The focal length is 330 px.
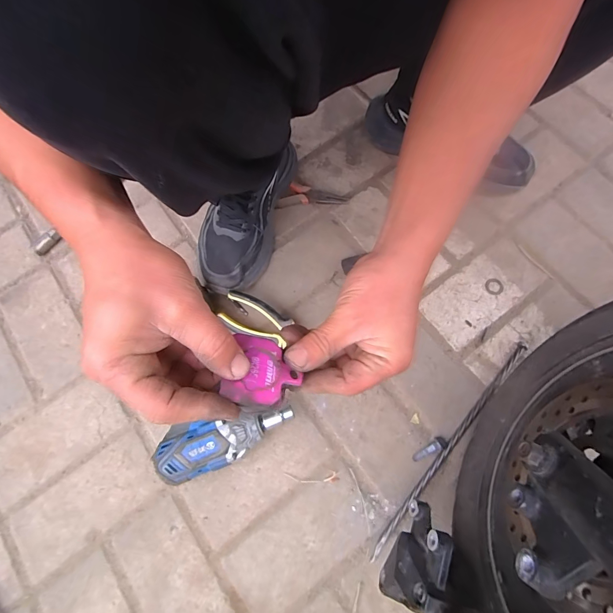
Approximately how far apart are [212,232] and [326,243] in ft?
0.564

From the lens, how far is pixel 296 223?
529mm

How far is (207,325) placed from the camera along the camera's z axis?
189 millimetres

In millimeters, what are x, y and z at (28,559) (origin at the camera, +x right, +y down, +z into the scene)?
(-342, 311, 407)

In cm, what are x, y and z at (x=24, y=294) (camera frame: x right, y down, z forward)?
(-43.5, -1.9, 51.0)

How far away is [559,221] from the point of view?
519mm

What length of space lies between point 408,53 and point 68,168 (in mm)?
486

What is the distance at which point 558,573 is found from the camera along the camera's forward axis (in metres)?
0.196

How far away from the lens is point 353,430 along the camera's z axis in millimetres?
439

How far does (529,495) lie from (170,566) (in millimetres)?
406

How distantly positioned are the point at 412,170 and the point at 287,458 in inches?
14.49

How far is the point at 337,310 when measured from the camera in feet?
0.762

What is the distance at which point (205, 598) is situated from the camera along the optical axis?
0.389 m

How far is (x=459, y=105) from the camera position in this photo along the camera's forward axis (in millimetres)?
240

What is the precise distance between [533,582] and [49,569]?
0.518 metres

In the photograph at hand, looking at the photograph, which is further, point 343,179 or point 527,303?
point 343,179

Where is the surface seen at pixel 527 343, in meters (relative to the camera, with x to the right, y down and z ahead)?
(0.307, 0.052, 0.459)

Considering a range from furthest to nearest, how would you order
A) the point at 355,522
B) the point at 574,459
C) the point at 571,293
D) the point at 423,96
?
the point at 571,293, the point at 355,522, the point at 423,96, the point at 574,459

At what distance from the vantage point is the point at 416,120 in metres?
0.259

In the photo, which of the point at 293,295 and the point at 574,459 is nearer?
the point at 574,459

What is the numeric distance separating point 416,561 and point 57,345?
0.525m

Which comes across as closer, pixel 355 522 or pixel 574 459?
pixel 574 459

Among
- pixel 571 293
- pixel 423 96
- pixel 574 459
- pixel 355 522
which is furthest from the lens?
pixel 571 293
